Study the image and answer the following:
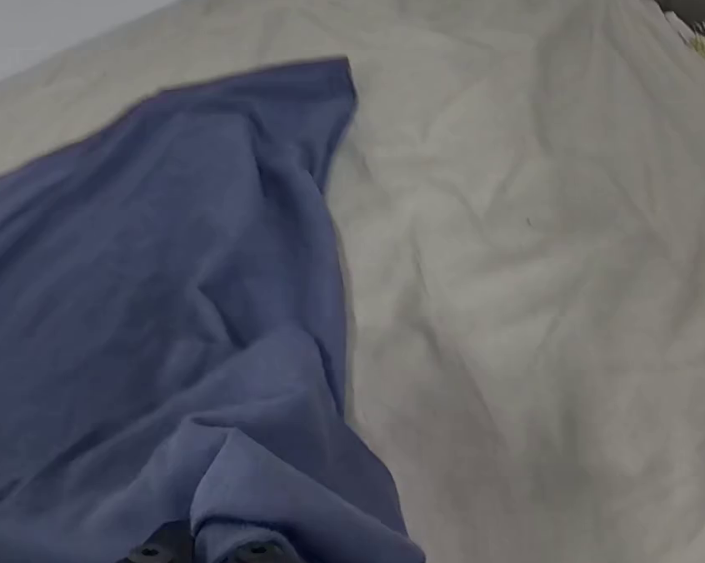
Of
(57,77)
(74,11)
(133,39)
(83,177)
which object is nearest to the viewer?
(83,177)

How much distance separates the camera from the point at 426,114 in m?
0.379

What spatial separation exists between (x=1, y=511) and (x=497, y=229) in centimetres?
33.2

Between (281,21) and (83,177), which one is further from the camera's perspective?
(281,21)

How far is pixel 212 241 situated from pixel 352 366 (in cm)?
13.0

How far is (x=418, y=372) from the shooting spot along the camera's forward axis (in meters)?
0.237

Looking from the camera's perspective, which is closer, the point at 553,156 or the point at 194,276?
the point at 194,276

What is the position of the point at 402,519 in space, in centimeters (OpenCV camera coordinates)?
(2.7, 10.1, 19.0)

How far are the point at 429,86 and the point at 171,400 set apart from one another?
0.338m

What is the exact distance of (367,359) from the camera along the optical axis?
0.806ft

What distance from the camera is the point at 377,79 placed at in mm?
426

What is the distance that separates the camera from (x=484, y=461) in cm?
20.4

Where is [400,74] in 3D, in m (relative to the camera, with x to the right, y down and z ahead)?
(0.054, -0.192, 0.425)

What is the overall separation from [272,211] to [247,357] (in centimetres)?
11.6

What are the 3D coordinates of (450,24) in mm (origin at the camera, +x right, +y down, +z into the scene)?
(125, -283, 487)

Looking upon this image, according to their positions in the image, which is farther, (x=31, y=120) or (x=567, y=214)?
(x=31, y=120)

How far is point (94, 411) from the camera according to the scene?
230mm

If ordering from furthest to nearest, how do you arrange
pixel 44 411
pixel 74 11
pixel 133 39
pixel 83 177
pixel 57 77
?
pixel 74 11 → pixel 133 39 → pixel 57 77 → pixel 83 177 → pixel 44 411

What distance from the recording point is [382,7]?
1.828 ft

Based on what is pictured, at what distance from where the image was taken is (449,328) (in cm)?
25.2

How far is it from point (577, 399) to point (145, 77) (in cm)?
59.7

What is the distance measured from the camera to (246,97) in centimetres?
40.5

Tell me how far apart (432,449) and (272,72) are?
0.362m
